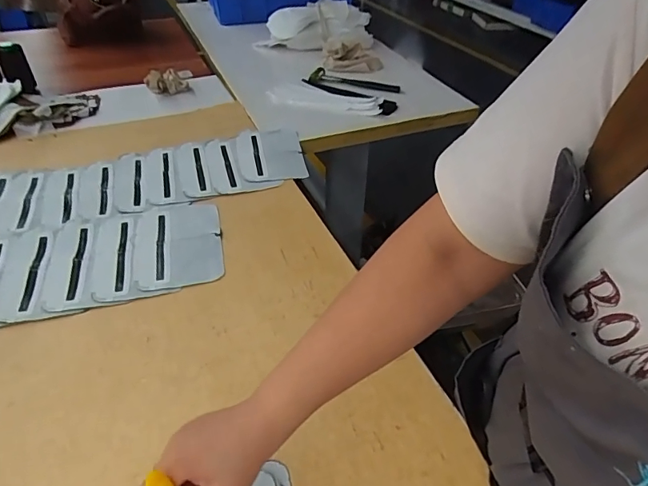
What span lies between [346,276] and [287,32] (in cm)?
91.3

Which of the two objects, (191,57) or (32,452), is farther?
(191,57)

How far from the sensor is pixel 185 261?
68.7cm

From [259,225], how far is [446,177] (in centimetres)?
49.2

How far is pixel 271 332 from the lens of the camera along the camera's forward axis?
605 millimetres

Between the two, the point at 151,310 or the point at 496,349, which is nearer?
the point at 496,349

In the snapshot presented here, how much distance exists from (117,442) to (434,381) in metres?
0.359

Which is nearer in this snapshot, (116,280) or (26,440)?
(26,440)

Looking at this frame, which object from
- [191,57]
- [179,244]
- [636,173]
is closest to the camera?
[636,173]

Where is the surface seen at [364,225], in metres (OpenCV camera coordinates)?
(0.126, -0.056, 1.442)

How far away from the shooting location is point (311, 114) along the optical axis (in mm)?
1046

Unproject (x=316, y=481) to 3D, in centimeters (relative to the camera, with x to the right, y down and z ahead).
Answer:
(-0.8, 24.0, 46.4)

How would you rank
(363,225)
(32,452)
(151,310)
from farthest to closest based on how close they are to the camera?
1. (363,225)
2. (151,310)
3. (32,452)

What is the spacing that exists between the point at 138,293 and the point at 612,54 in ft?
1.997

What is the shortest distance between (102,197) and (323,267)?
0.421 metres

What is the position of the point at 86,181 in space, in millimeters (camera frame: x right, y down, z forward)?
(-428, -111, 832)

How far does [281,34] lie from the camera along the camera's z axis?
1.298 metres

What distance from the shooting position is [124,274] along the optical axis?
0.671 m

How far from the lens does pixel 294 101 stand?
108.2 cm

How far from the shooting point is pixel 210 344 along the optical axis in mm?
588

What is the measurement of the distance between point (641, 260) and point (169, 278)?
0.591 meters

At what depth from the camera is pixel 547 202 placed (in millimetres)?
253

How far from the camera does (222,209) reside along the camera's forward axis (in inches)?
31.08
